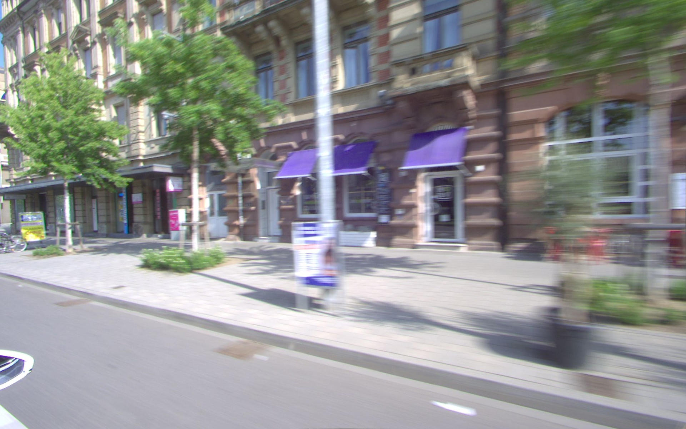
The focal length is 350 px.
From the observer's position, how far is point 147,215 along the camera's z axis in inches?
762

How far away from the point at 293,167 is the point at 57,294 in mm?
8029

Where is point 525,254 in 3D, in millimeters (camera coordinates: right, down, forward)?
(4767, 844, 9184)

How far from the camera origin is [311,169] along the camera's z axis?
12.6m

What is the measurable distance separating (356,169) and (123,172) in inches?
490

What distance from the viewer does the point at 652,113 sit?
476 centimetres

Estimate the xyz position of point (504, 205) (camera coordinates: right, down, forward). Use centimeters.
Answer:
(457, -42, 997)

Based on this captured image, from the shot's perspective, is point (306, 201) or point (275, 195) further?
point (275, 195)

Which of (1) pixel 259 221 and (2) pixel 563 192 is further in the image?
(1) pixel 259 221

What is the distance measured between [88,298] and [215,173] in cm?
1044

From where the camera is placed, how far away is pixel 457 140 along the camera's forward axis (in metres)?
10.1

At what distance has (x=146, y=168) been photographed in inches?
630

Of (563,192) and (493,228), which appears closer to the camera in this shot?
(563,192)

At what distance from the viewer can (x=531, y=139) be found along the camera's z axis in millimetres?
9359

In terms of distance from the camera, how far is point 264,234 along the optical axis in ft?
51.8

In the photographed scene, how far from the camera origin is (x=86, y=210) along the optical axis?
903 inches

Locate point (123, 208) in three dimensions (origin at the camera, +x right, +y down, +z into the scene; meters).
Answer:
(-13.32, -0.75, 21.27)

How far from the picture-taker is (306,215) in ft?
46.3

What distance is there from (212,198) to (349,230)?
314 inches

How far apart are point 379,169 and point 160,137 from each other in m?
12.9

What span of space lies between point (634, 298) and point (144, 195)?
20910mm

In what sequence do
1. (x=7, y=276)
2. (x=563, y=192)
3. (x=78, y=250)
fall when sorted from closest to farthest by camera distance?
(x=563, y=192) → (x=7, y=276) → (x=78, y=250)

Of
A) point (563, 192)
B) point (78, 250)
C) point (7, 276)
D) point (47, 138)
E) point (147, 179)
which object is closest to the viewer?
point (563, 192)
